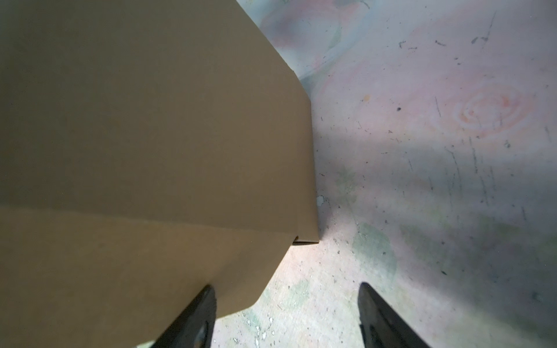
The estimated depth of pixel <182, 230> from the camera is 0.074 meters.
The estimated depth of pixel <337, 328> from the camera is 0.166 meters.
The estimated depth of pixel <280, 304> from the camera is 0.199 meters.
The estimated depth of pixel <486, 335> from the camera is 0.121 meters.
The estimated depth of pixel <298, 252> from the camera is 0.201 meters.
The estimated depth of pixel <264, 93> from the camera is 0.141 meters.
